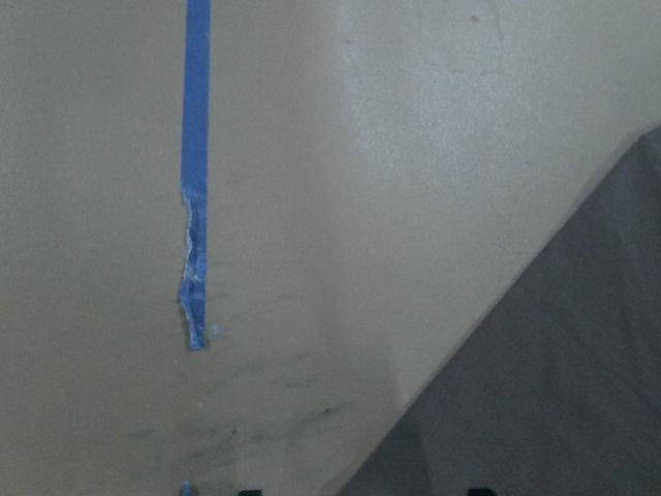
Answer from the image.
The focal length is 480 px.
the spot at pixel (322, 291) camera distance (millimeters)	181
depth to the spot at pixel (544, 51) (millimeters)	216
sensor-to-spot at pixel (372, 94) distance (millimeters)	202
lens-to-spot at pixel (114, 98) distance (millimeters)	189
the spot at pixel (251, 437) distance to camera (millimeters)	167
